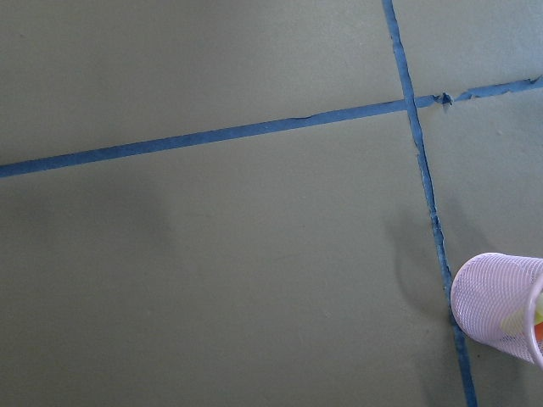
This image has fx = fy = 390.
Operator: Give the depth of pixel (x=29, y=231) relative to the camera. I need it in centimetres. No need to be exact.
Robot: around 32 cm
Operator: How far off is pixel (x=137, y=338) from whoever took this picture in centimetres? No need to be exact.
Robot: around 32 cm
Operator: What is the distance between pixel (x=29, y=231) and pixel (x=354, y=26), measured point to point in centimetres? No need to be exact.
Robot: around 33 cm
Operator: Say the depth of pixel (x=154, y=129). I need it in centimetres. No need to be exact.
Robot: around 34 cm
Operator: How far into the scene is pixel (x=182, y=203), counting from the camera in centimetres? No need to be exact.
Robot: around 33 cm
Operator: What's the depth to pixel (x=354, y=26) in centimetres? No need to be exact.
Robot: around 36 cm
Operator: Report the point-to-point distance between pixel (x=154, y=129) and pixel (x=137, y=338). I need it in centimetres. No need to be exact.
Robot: around 17 cm
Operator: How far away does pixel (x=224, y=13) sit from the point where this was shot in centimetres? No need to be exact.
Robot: around 35 cm
